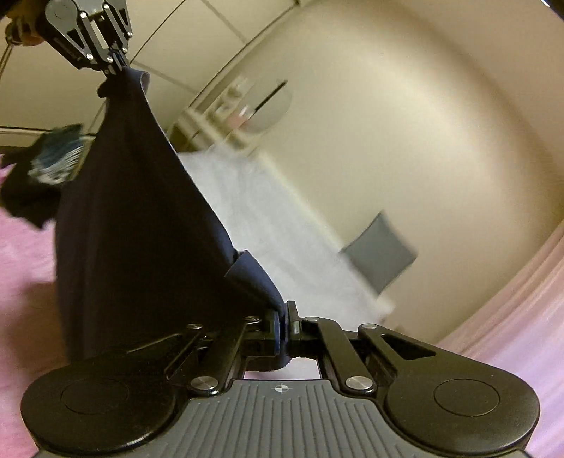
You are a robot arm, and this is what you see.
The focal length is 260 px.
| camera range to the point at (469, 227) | 1.37 m |
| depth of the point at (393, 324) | 1.60 m |
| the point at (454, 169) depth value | 1.37 m |
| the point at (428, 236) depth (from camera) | 1.48 m |
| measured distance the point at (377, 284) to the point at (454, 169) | 0.90 m |
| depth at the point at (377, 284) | 1.53 m |
